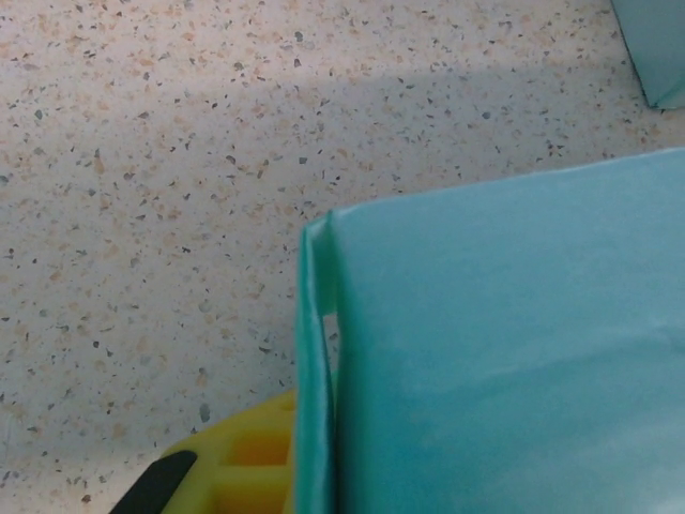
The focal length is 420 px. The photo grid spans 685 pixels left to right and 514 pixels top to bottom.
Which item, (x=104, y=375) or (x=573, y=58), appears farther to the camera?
(x=573, y=58)

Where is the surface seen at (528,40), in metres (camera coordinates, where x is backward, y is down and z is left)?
(-0.171, -0.090, -0.077)

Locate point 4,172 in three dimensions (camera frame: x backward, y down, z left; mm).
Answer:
(-142, -29, 116)

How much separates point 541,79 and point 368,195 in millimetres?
88

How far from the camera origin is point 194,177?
14.7cm

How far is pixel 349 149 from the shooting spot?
0.507 ft

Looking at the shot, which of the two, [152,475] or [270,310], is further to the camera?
[270,310]

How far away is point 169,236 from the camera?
0.467 ft

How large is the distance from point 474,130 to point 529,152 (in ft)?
0.075

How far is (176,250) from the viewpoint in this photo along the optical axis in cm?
14.2

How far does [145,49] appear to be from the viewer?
156 millimetres

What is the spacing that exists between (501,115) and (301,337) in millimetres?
115

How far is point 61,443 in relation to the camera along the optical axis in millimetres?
127

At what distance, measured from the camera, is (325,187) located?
0.495 ft

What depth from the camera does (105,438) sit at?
12.8 cm

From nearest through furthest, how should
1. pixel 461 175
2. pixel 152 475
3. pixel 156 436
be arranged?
1. pixel 152 475
2. pixel 156 436
3. pixel 461 175

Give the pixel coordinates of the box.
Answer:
(503, 353)
